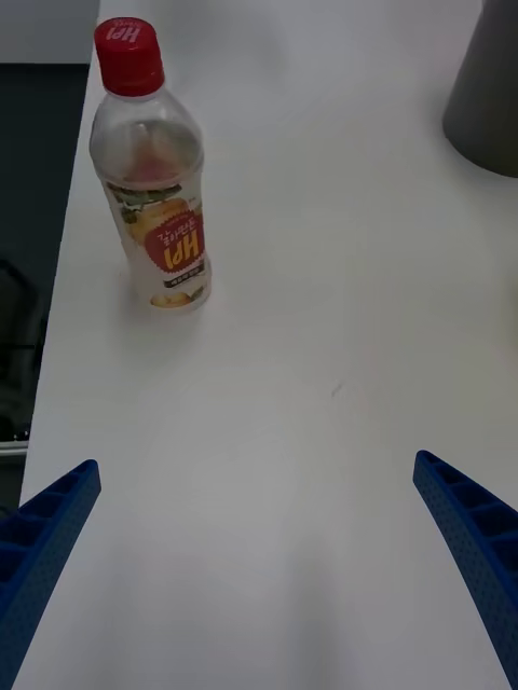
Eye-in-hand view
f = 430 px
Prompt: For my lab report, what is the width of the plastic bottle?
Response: 0.063 m.

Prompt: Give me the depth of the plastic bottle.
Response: 0.241 m.

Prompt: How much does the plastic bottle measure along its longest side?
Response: 0.199 m.

